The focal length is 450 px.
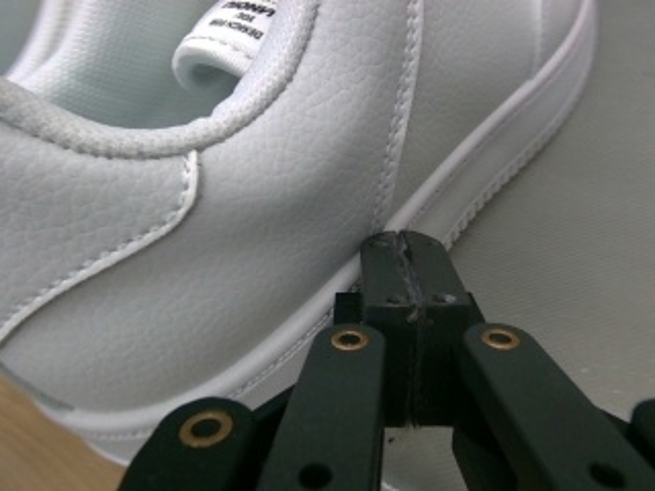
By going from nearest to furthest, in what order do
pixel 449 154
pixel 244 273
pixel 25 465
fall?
1. pixel 244 273
2. pixel 449 154
3. pixel 25 465

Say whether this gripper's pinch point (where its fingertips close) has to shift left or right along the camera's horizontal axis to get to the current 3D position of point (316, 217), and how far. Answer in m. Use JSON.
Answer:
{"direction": "left", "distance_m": 0.020}

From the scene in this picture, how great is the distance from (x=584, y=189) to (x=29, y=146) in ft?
0.531

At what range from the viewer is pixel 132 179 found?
7.8cm

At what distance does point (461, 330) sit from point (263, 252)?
1.65 inches

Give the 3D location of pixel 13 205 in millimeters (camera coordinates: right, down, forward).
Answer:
(-60, -8, 89)

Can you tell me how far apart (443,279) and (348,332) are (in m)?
0.022

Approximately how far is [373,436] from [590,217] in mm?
130

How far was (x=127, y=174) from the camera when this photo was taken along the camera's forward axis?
7.8cm

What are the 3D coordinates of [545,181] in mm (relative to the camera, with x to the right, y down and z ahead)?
(82, -24, 160)

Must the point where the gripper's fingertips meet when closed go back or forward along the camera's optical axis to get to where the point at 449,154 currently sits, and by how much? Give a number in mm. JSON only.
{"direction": "forward", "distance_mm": 20}

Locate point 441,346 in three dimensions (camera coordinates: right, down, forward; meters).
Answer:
(0.020, 0.018, 0.077)

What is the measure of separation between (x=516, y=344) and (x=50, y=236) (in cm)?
7.8

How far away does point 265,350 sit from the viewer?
99 millimetres

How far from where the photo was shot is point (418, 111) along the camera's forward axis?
4.11 inches

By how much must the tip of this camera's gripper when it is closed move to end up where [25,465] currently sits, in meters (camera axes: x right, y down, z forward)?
(-0.262, 0.173, 0.269)

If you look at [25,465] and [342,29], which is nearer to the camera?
[342,29]

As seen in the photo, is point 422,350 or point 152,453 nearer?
point 152,453

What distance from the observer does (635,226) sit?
5.49 inches

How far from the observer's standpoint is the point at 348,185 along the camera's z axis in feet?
0.308

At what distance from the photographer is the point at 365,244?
10.2cm

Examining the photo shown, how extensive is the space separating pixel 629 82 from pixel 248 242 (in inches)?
6.69

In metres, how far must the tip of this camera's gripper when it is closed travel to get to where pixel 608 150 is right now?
0.108

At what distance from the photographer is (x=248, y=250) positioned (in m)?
0.100

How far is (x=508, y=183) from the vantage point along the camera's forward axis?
0.168 metres

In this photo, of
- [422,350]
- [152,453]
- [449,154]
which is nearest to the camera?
[152,453]

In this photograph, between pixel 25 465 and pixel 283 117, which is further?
pixel 25 465
